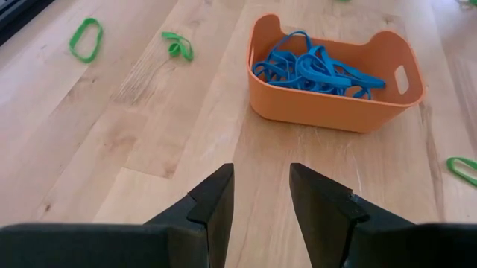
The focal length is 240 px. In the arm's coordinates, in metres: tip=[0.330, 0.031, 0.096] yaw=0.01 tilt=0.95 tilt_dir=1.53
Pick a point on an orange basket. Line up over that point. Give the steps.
Orange basket: at (284, 104)
Where the gripper would land: (243, 230)
Offset right in the picture ≈ 0.033 m
Offset up in the picture ≈ 0.099 m
Picture right, in the arm's axes = (cos(yaw), sin(yaw)) = (cos(0.01), sin(0.01)) = (1.000, 0.010)
Picture up, in the arm's axes = (-sin(yaw), cos(yaw)) = (-0.010, 1.000)
Move = offset right · picture right + offset up · picture up = 0.033 · (1.000, 0.010) + 0.099 · (-0.010, 1.000) = (0.032, 0.099) m
Target = tip + move = (0.330, 0.031) + (0.032, 0.099) = (0.362, 0.130) m
Distance to move = √(0.032² + 0.099²) = 0.104 m
Already lined up (within 0.02 m)? 0.104 ≥ 0.02, so no
